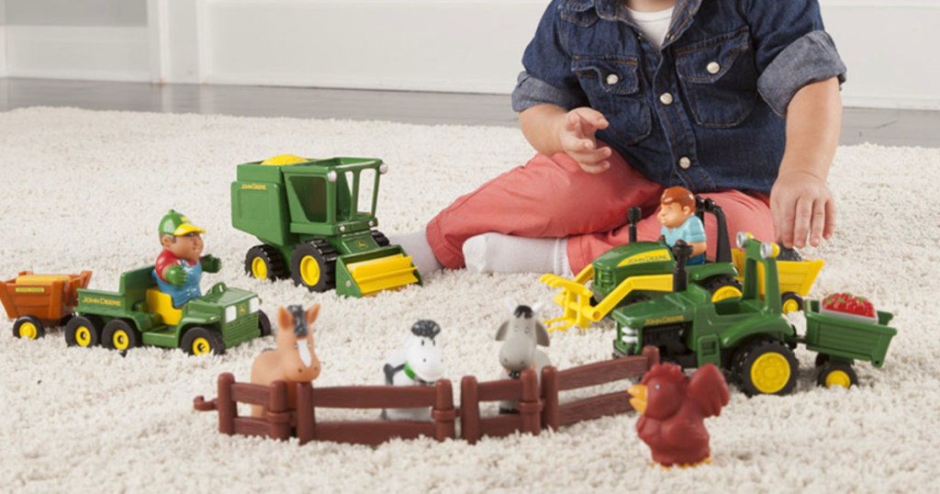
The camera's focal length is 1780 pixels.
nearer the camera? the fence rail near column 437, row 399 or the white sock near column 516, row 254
The fence rail.

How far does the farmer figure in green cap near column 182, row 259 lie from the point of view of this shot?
1.30 m.

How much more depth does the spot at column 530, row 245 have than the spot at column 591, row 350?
0.25 m.

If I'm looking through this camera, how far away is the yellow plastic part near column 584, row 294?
1.31 m.

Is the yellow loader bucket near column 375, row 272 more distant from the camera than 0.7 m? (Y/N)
Y.

